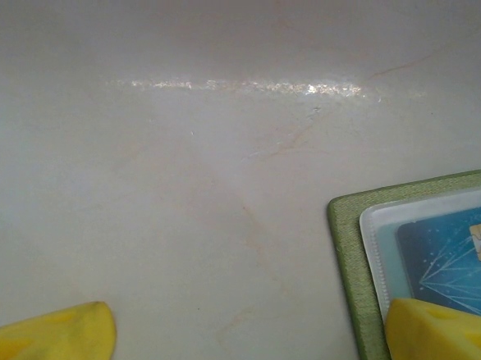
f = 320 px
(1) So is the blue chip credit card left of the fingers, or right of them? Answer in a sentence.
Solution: From the hand's current position, the blue chip credit card is to the right.
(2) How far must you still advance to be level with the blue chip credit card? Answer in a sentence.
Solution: Along the gripper's pointing direction, the blue chip credit card lies ahead of the fingertips by 1.2 centimeters.
